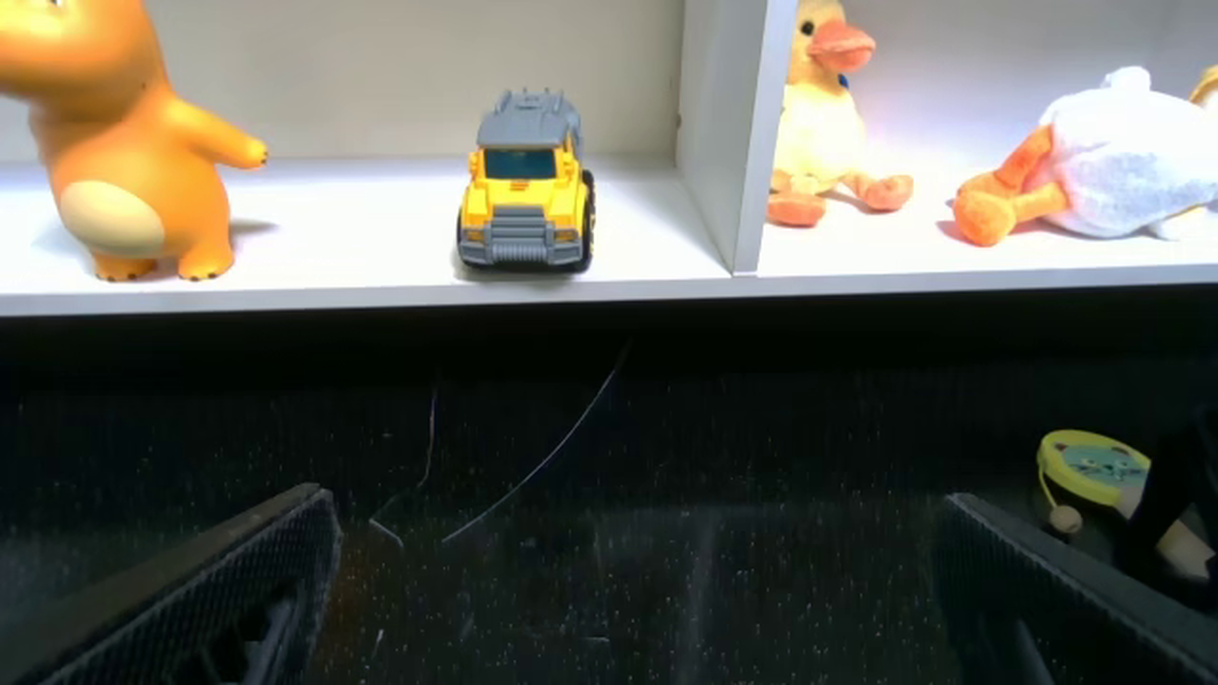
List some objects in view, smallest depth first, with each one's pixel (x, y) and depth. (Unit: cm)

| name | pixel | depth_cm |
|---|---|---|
| orange dinosaur figurine | [134, 174] | 26.4 |
| yellow toy truck | [530, 200] | 27.3 |
| white plush toy | [1118, 158] | 30.2 |
| yellow duck plush toy | [821, 130] | 34.3 |

